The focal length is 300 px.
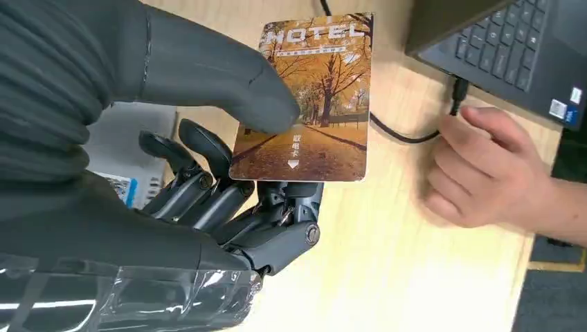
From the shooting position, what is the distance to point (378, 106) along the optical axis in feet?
0.839

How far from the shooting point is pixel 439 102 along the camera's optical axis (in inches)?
11.08

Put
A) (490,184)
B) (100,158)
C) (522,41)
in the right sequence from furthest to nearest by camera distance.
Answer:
(522,41) → (490,184) → (100,158)

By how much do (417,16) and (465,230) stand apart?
0.716 feet

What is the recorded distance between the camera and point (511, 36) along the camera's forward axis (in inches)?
11.45

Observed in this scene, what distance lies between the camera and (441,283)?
0.308 metres

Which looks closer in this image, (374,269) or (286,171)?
(286,171)

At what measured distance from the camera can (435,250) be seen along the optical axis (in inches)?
11.81

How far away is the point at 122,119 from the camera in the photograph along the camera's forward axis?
17.6 centimetres

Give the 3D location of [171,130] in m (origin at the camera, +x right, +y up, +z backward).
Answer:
(-0.079, 0.024, -0.192)

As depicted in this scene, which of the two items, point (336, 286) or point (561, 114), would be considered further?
point (561, 114)

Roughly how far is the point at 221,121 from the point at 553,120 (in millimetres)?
362

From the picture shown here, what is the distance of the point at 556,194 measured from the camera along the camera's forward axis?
0.275m

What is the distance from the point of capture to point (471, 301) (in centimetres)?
32.9

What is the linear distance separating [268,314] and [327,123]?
17.9cm

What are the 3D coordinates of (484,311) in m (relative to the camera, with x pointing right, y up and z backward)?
(0.218, -0.164, -0.339)

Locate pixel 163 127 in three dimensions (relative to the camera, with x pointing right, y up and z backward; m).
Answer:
(-0.082, 0.026, -0.189)

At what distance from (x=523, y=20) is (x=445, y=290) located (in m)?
0.286

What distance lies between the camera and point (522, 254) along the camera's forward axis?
35.7 centimetres

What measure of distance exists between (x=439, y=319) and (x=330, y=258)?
159 mm

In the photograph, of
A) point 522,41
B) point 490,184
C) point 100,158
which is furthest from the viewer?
point 522,41

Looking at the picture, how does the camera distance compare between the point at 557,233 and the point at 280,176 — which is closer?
the point at 280,176

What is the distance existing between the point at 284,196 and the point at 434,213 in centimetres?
19.7
